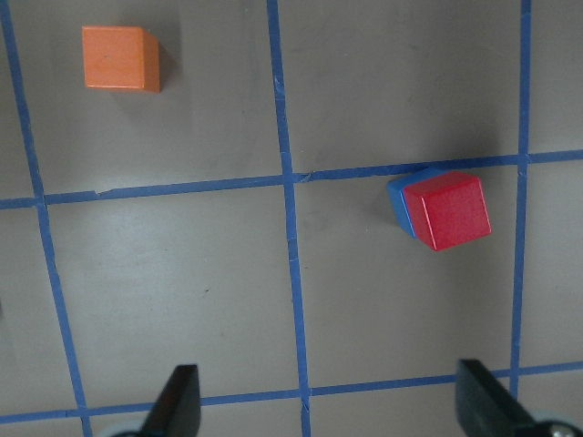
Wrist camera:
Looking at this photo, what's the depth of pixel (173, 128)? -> About 40.8 centimeters.
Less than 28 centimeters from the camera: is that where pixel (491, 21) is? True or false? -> False.
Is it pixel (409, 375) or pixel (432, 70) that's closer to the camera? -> Pixel (432, 70).
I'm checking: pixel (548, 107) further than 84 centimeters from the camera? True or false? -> False.
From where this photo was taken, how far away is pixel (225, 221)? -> About 42.9 centimeters.
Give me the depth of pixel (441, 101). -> About 41.1 centimeters.
